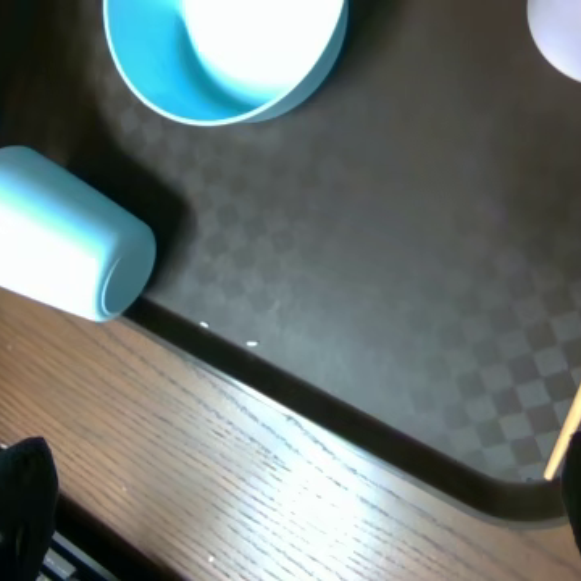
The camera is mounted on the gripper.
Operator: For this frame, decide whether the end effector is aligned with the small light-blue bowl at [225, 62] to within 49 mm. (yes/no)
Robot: No.
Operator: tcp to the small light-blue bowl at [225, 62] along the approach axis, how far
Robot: 9.0 in.
